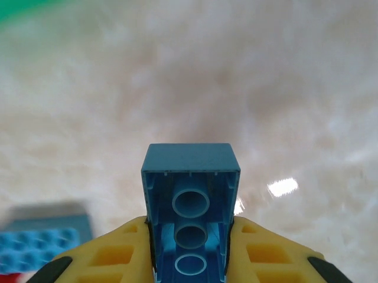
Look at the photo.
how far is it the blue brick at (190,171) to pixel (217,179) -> 0.013 meters
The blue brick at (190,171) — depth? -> 0.074 meters
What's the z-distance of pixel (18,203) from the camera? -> 0.175 meters
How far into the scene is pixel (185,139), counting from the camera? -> 0.157 meters
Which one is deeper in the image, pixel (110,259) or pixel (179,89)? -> Pixel (179,89)
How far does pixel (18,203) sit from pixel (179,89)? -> 0.149 meters
